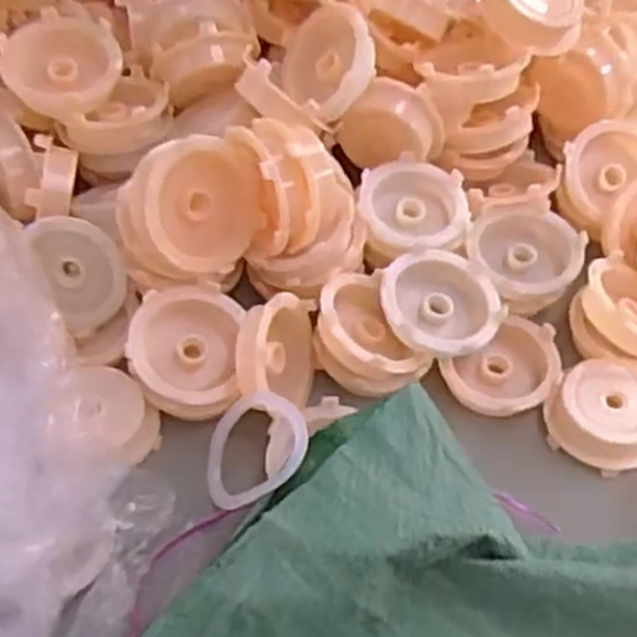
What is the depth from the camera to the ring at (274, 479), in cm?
39.5
